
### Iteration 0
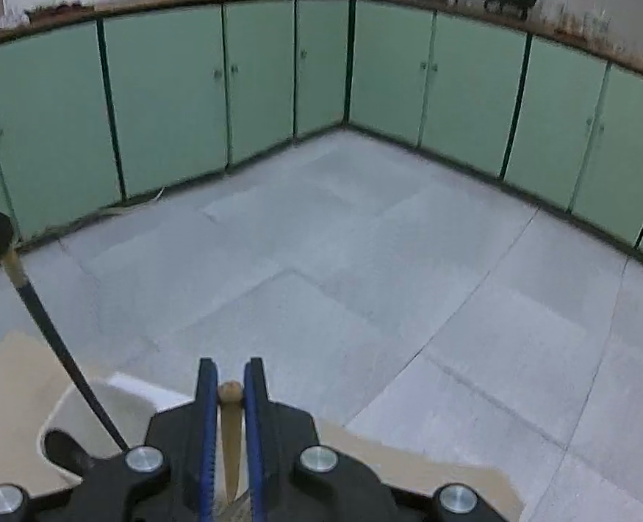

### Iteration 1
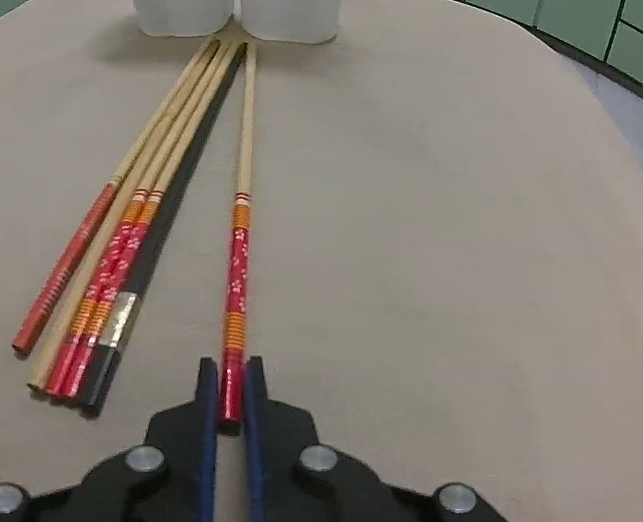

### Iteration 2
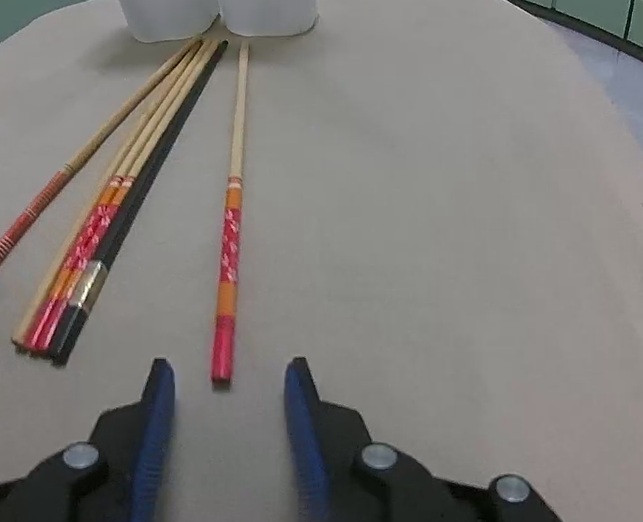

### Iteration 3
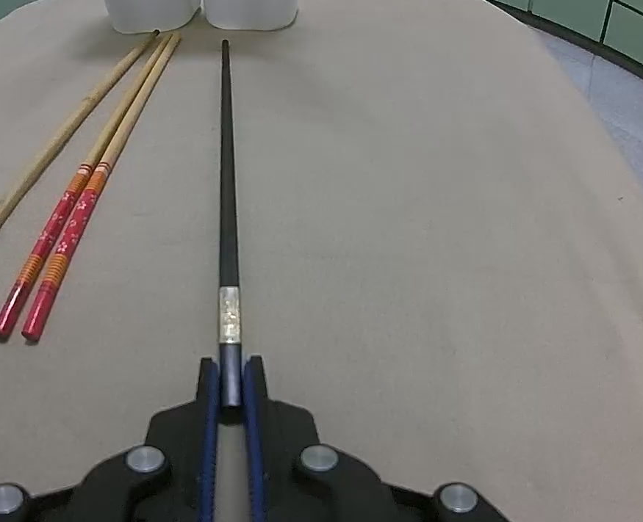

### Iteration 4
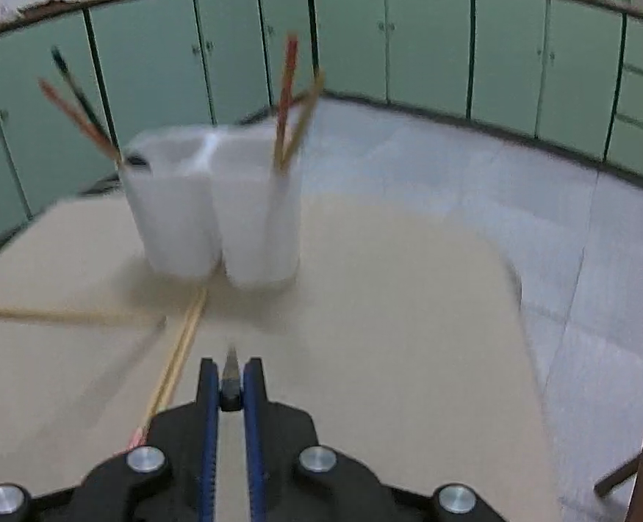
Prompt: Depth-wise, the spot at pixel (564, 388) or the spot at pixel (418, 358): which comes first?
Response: the spot at pixel (418, 358)

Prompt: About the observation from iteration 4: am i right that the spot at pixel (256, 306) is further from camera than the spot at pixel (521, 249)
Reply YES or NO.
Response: NO

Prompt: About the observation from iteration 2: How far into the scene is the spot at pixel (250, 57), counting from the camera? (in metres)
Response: 0.26m

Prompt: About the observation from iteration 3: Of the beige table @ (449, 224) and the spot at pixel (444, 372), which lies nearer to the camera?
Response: the spot at pixel (444, 372)

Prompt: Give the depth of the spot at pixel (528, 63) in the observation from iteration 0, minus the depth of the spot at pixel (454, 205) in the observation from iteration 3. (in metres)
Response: 1.48m

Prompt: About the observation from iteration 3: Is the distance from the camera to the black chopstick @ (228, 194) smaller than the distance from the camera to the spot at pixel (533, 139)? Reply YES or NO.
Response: YES

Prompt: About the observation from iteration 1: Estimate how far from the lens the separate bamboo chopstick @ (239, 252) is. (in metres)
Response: 0.15m

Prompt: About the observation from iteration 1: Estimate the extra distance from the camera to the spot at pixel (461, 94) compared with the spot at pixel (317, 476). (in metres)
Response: 0.17m

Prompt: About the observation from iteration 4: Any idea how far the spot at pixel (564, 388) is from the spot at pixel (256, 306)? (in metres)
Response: 0.86m

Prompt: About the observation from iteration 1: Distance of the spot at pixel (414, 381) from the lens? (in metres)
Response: 0.13m

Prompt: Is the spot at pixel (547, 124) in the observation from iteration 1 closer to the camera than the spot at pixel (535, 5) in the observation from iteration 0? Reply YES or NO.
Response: YES

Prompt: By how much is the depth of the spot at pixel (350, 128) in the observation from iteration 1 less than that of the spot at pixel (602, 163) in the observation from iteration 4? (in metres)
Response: 1.59m

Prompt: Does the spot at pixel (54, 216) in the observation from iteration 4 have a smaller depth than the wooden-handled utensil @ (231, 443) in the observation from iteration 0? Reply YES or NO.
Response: NO

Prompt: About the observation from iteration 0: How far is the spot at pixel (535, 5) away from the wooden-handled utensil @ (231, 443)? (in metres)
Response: 2.31m

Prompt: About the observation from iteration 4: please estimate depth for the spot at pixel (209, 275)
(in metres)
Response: 0.42m

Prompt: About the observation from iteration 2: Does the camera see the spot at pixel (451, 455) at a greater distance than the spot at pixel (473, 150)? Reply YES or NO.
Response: NO

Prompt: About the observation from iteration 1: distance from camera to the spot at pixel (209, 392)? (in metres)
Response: 0.10m

